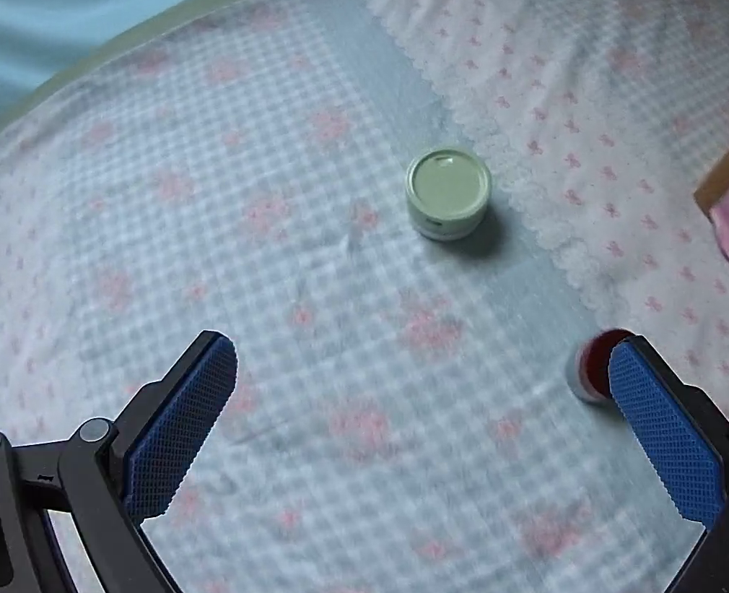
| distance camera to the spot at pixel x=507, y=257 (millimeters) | 365 |
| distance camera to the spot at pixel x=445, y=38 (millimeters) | 448 |
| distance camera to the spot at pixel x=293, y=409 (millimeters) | 346 |
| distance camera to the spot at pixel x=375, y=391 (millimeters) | 344 |
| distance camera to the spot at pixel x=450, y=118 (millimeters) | 414 |
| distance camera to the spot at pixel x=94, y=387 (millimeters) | 369 |
